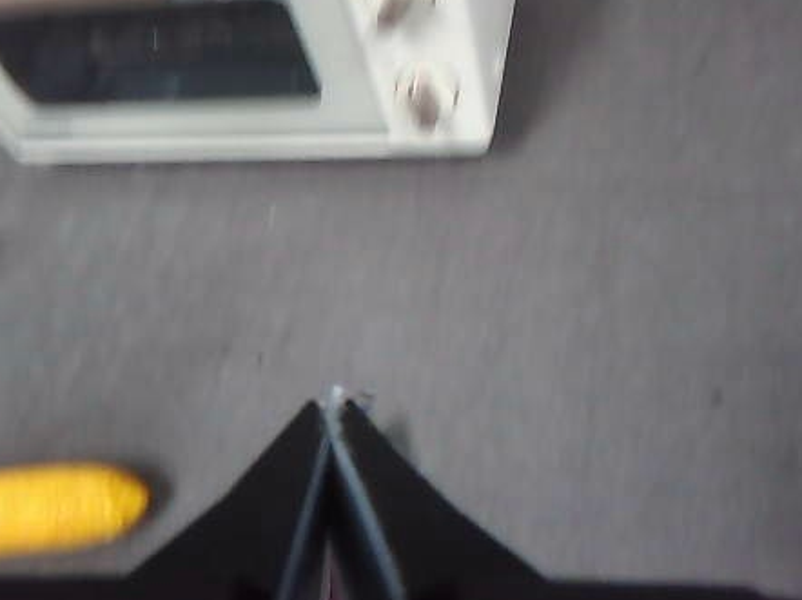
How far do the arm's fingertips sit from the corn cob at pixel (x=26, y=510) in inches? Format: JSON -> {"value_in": 13.9}
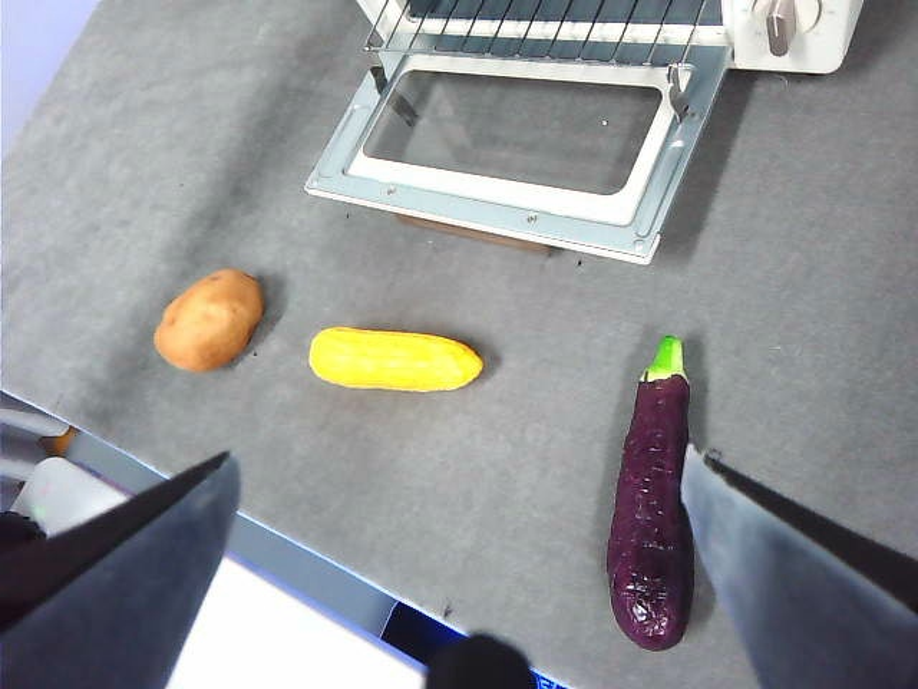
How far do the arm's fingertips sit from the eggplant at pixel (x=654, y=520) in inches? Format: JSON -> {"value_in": 9.8}
